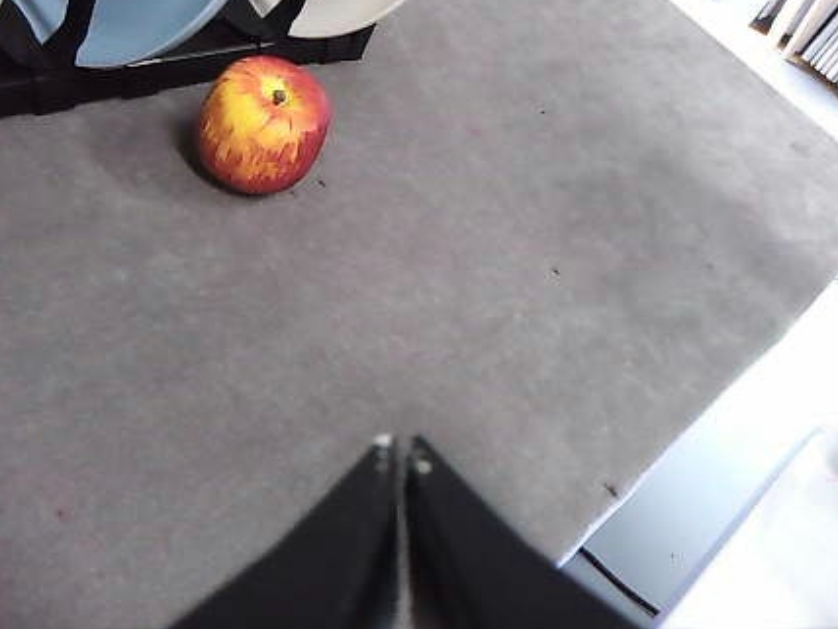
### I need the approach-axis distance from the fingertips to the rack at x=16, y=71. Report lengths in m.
0.371 meters

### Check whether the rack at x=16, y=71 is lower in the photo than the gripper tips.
No

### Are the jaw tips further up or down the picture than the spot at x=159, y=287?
Down

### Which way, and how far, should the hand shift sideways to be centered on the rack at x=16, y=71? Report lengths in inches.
8.1 inches to the left

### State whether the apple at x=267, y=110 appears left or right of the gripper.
Left

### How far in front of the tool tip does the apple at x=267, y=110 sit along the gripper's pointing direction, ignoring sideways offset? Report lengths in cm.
36.0 centimeters

